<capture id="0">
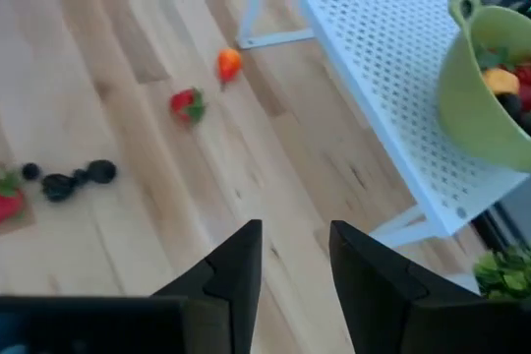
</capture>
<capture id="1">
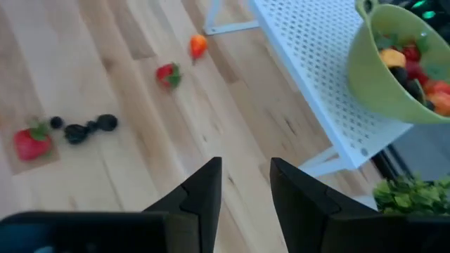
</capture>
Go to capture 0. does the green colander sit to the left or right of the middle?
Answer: right
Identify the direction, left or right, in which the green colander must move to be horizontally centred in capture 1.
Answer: left
